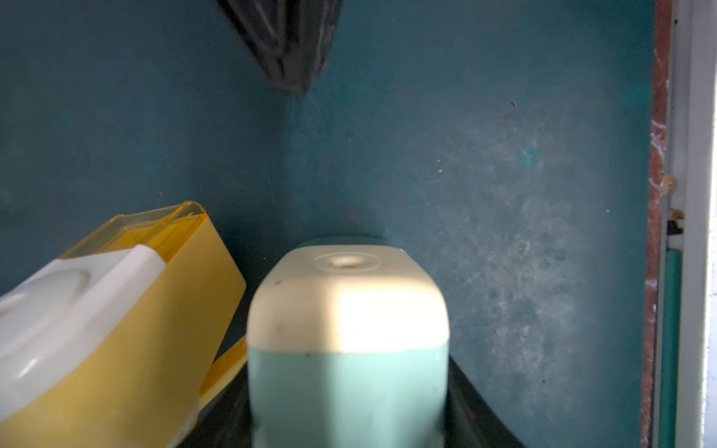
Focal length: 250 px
The spot at (450,315) is how far from the camera?
[A] 13.4 cm
[B] 36.8 cm
[C] 22.2 cm
[A]
Depth to the spot at (152,261), please.
[A] 4.6 cm
[B] 2.4 cm
[C] 8.7 cm
[C]
Give me the depth of the spot at (532,198).
[A] 25.7 cm
[B] 12.7 cm
[B]
Need depth of the spot at (62,159) from the camera.
[A] 33.6 cm
[B] 23.2 cm
[C] 48.6 cm
[D] 16.0 cm
[D]
Quick one: the spot at (62,274) nearer the lens than the spot at (484,373)?
[A] No
[B] Yes
[B]
So how far away from us is the spot at (621,162) in this picture?
[A] 23.5 cm
[B] 45.5 cm
[C] 88.0 cm
[D] 12.2 cm
[D]
If you stretched a string from the spot at (484,373) straight to the spot at (621,162), how long would it be?
[A] 7.1 cm
[B] 12.0 cm
[B]
